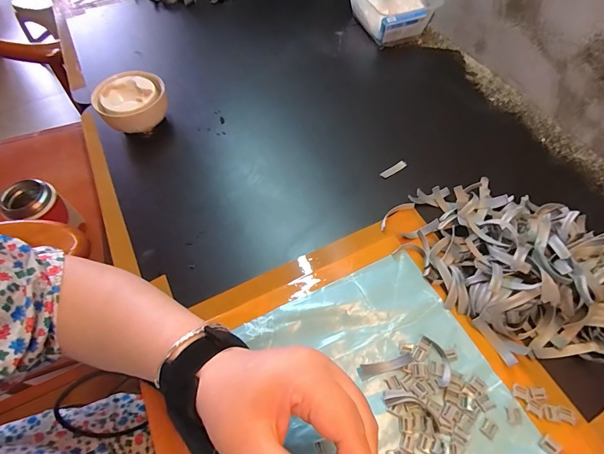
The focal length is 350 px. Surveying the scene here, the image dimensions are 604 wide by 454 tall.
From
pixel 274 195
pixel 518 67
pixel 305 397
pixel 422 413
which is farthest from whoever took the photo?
pixel 518 67

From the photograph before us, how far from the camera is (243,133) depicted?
0.484 m

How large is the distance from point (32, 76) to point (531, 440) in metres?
2.441

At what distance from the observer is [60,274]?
295 mm

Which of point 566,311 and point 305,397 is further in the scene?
point 566,311

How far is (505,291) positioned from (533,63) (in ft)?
1.161

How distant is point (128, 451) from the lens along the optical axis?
40.7 centimetres

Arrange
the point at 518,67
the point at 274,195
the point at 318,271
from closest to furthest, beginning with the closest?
the point at 318,271 → the point at 274,195 → the point at 518,67

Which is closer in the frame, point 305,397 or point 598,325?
point 305,397

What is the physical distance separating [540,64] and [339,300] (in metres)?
0.429

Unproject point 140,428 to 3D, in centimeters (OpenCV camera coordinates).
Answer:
(-19.4, 24.2, 41.6)

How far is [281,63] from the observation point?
575 mm

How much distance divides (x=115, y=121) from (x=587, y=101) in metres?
0.601

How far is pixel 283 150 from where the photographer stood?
0.450 metres

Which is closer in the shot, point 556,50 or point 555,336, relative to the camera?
point 555,336

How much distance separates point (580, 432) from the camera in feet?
0.931

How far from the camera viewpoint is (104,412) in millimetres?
435

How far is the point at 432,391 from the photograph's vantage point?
300 millimetres

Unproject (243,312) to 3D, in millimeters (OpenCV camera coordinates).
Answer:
(-58, 85, 343)

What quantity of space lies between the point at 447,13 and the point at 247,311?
0.577m

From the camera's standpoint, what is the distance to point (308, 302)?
1.137ft

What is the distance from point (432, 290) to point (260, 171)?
245 millimetres

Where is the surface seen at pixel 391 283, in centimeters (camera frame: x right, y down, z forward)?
(9.2, 5.8, 35.6)
